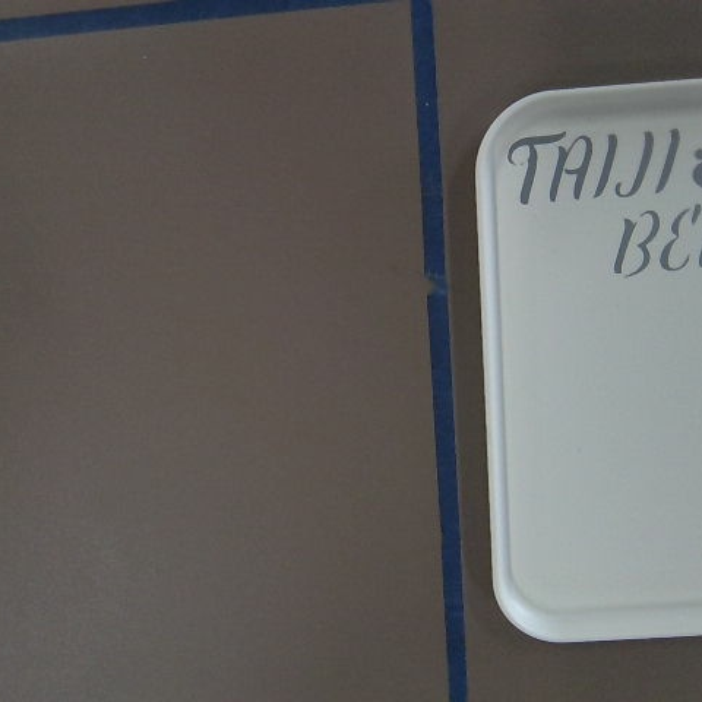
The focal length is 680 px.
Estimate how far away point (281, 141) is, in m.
0.324
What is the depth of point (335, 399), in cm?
34.1
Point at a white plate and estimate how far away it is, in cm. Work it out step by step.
Position in the image: (633, 313)
Edge pixels: (629, 85), (629, 636)
Span in the image = 636 - 85 = 551 px
Real span ≈ 26.9 cm
Depth = focal length · real span / span in the image = 680 · 26.9 / 551 = 33.2 cm
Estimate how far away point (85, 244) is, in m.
0.337
